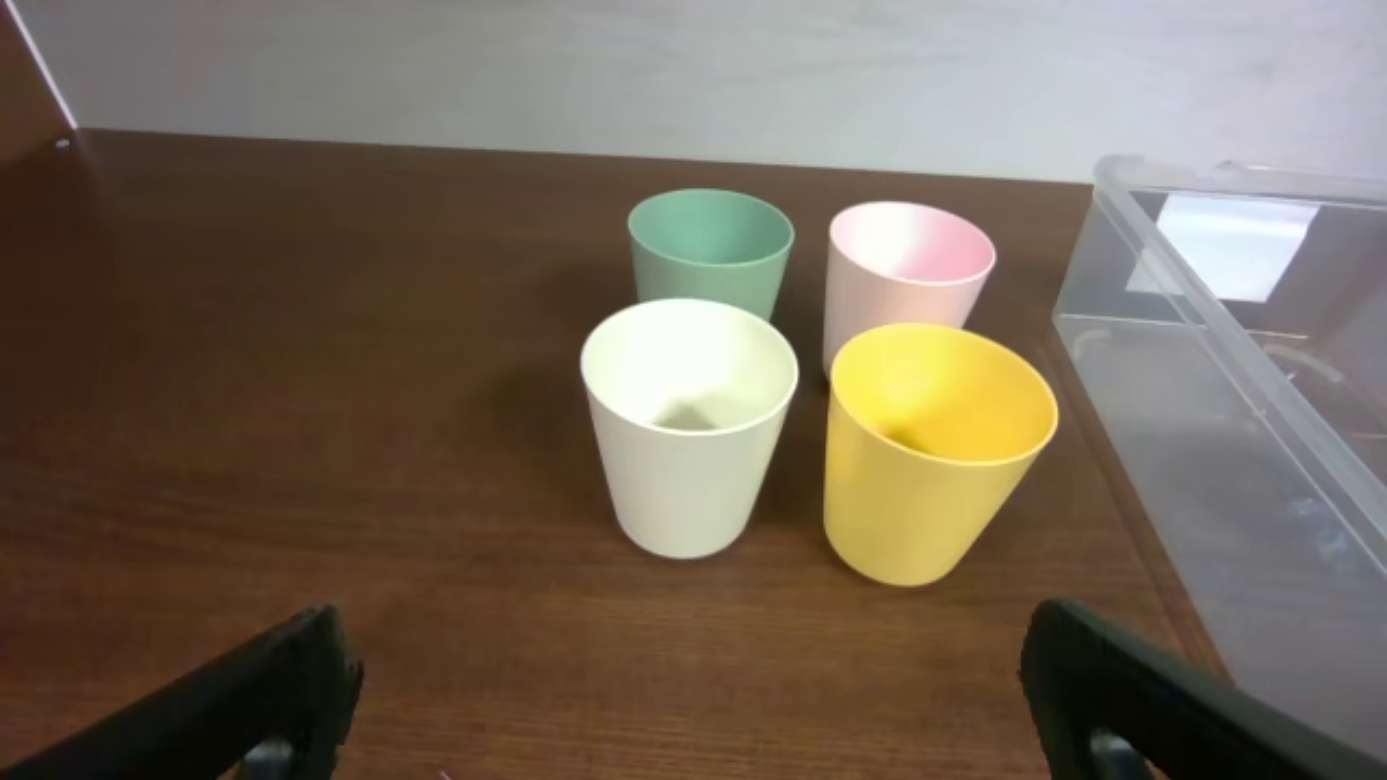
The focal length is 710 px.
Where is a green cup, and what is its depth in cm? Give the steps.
Pixel: (709, 235)
Edge pixels: (630, 237), (785, 261)
Apparent span = √((785 - 630)² + (261 - 237)²) = 157 px
Physical span ≈ 7.6 cm
Distance = focal length × physical span / apparent span = 710 × 7.6 / 157 = 34.4 cm
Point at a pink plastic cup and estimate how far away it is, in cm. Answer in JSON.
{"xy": [913, 256], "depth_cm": 36.2}
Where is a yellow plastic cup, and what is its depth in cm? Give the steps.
Pixel: (945, 410)
Edge pixels: (834, 546), (986, 338)
Apparent span = √((986 - 834)² + (546 - 338)²) = 258 px
Physical span ≈ 10.1 cm
Distance = focal length × physical span / apparent span = 710 × 10.1 / 258 = 27.8 cm
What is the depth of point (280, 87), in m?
0.59
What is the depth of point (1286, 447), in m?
0.23
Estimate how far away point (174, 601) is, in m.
0.27
